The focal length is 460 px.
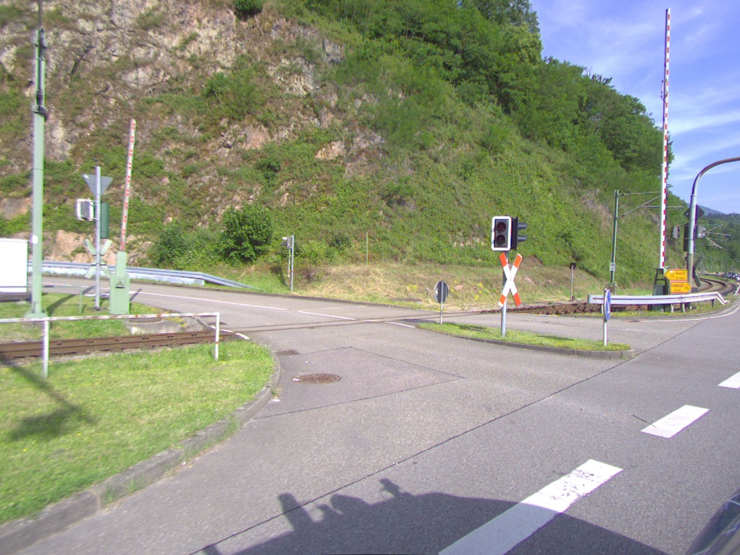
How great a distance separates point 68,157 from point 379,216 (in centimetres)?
2245

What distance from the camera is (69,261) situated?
26.0m

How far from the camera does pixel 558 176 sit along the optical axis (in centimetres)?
4664

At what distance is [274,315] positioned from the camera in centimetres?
1560

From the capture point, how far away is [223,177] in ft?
108

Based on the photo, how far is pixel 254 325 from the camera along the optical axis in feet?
44.2

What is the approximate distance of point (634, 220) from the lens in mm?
52823

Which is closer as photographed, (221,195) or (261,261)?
(261,261)

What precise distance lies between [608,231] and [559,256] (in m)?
12.7

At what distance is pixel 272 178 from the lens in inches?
1317

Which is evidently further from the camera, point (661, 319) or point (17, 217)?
point (17, 217)

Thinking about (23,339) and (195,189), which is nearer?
(23,339)

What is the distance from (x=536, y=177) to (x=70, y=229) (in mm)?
38391

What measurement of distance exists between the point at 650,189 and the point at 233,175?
54.2 metres

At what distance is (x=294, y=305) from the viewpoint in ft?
62.0

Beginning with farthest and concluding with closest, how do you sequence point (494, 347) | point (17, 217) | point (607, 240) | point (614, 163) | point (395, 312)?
point (614, 163)
point (607, 240)
point (17, 217)
point (395, 312)
point (494, 347)

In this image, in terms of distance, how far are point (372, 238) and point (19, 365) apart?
2176 centimetres

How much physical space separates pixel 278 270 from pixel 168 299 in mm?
7455

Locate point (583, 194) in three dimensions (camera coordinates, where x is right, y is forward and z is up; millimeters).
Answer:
(22386, 47828, 8324)

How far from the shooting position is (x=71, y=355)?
9.05 m

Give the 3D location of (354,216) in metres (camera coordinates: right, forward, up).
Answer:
(-1.00, 30.46, 3.92)

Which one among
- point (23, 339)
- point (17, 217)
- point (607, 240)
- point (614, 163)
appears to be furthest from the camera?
point (614, 163)

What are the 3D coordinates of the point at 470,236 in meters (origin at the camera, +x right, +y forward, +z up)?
(7.32, 33.42, 2.91)
